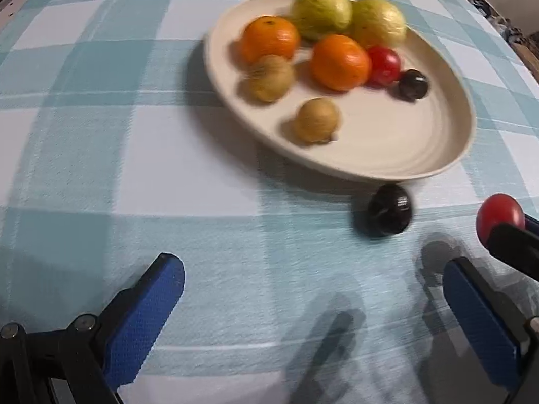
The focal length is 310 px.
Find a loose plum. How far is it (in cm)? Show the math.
Location: (389, 210)
Opposite edges: (390, 183), (390, 234)
Apparent span = 234 - 183 = 51 px
Real span ≈ 2.7 cm
Distance = focal length · real span / apparent span = 310 · 2.7 / 51 = 16.4 cm
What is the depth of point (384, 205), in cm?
15.3
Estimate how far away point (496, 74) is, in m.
0.334
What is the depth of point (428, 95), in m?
0.244
